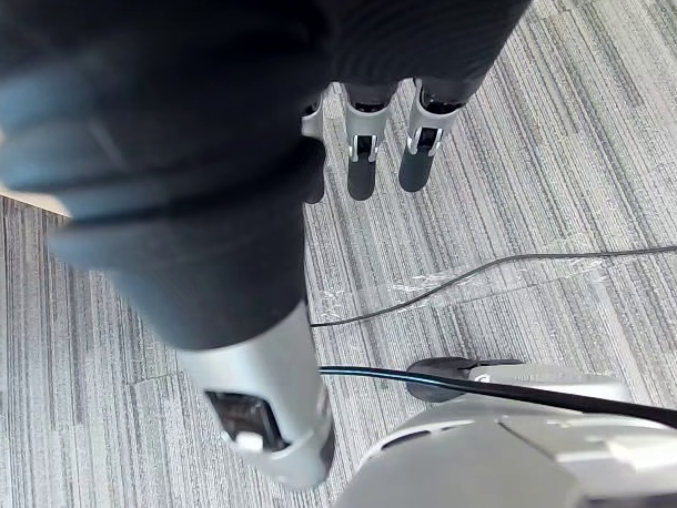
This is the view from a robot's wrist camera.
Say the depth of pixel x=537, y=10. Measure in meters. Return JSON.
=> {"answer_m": 0.640}
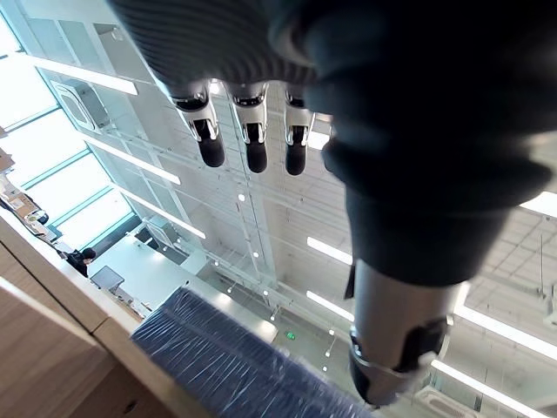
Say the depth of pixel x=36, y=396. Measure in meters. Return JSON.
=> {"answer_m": 0.158}
